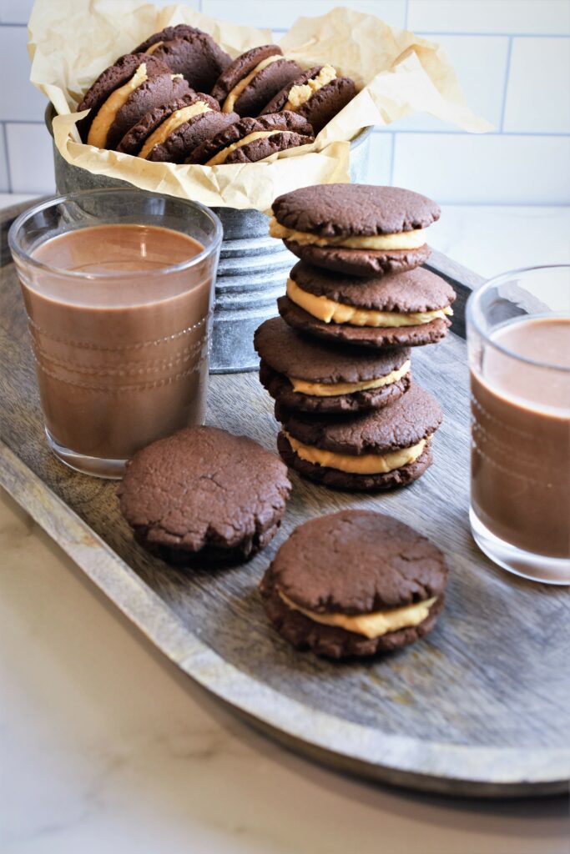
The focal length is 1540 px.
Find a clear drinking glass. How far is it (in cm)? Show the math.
Position in the image: (116, 318)
Edge pixels: (113, 474), (121, 190)
Size in pixels = √((121 - 113)² + (474 - 190)²) = 284 px
Actual size ≈ 10.1 cm
Distance = focal length · actual size / size in pixels = 1540 · 10.1 / 284 = 54.8 cm
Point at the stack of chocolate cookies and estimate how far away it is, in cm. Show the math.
Position in the image: (354, 334)
Edge pixels: (354, 489), (356, 186)
Size in pixels = √((356 - 354)² + (489 - 186)²) = 303 px
Actual size ≈ 10.3 cm
Distance = focal length · actual size / size in pixels = 1540 · 10.3 / 303 = 52.3 cm
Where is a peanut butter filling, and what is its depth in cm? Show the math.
Position in the image: (355, 314)
Edge pixels: (287, 295), (450, 314)
Size in pixels = √((450 - 287)² + (314 - 295)²) = 164 px
Actual size ≈ 5.5 cm
Distance = focal length · actual size / size in pixels = 1540 · 5.5 / 164 = 51.6 cm
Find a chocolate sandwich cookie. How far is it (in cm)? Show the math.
Position in the image: (357, 594)
Edge pixels: (261, 594), (446, 576)
Size in pixels = √((446 - 261)² + (594 - 576)²) = 186 px
Actual size ≈ 5.7 cm
Distance = focal length · actual size / size in pixels = 1540 · 5.7 / 186 = 47.2 cm
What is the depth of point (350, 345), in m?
0.529
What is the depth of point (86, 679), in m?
0.474
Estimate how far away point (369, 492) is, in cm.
54.9
